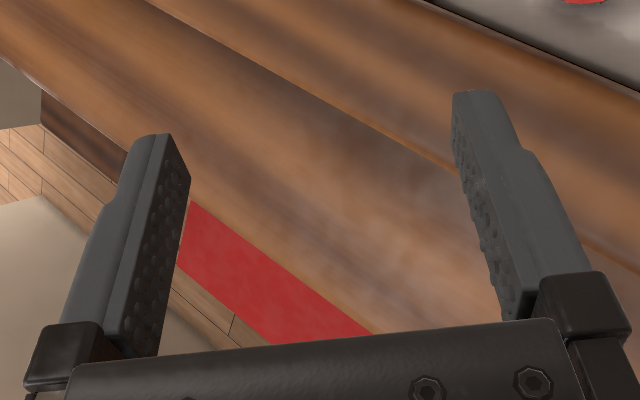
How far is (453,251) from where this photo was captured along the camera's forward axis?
0.233 m

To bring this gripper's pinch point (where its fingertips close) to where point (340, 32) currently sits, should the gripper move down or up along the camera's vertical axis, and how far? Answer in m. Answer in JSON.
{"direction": "up", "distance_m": 0.049}

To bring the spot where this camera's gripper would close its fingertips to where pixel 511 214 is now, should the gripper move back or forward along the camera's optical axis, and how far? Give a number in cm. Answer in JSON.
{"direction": "back", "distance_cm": 3.6}

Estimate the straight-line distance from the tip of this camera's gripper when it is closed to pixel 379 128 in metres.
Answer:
0.077

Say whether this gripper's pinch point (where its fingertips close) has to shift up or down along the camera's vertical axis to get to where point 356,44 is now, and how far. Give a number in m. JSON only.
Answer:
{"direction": "up", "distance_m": 0.044}

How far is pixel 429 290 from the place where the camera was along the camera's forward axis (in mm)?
245

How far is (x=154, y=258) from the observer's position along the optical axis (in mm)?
107

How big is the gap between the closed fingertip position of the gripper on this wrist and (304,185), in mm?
141

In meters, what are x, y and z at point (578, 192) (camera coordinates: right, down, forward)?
(0.084, -0.002, 0.166)

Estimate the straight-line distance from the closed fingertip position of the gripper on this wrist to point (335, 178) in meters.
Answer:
0.129

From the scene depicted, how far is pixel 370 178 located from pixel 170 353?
4.716ft

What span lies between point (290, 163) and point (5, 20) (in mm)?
278

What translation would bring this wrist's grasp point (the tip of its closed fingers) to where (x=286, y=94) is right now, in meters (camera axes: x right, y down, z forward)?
(-0.016, -0.038, 0.132)

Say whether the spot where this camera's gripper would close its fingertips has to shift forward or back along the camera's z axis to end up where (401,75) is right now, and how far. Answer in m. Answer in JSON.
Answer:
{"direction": "forward", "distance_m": 0.059}

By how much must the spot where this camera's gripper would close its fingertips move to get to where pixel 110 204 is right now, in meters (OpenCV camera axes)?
(-0.044, 0.017, -0.019)

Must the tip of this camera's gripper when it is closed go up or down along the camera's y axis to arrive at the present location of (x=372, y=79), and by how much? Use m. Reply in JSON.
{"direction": "up", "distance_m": 0.030}

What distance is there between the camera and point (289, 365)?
69 mm

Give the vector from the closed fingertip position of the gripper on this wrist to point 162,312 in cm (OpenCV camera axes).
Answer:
(-3.2, 4.0, -2.1)

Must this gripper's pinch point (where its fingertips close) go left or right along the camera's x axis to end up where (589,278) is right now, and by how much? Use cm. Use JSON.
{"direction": "right", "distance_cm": 4.4}
